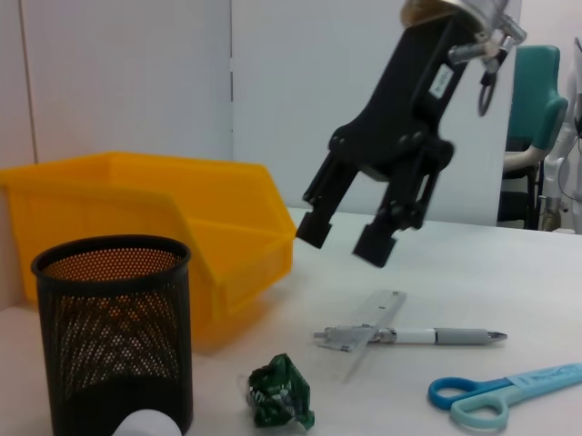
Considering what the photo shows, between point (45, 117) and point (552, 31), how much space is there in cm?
218.7

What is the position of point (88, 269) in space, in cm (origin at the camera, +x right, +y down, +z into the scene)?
(-11.7, 2.9, 33.3)

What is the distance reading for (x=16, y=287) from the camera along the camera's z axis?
0.487 metres

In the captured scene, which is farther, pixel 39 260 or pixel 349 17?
pixel 349 17

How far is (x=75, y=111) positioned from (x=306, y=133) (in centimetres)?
37.6

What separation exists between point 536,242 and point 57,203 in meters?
0.552

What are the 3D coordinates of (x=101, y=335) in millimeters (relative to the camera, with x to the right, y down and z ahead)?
(-90, 57, 275)

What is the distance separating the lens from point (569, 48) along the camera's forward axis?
7.085ft

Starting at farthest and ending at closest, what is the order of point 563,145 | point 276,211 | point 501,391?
point 563,145 > point 276,211 > point 501,391

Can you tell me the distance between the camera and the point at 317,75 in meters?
0.800

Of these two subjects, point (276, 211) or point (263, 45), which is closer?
point (276, 211)

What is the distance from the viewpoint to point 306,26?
2.585 ft

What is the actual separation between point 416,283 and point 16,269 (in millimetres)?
369

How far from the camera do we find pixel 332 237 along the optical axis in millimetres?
701

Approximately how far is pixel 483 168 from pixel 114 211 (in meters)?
0.528

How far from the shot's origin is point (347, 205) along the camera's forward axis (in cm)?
83.5

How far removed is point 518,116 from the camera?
165.5 centimetres

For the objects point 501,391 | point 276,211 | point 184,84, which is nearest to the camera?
point 501,391

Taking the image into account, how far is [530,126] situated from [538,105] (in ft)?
0.204

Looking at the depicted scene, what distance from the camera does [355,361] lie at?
1.310 feet

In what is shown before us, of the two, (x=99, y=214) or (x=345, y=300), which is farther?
(x=345, y=300)

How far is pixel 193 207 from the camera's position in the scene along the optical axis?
530mm

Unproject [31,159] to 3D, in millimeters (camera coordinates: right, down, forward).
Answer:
(-222, -53, 491)
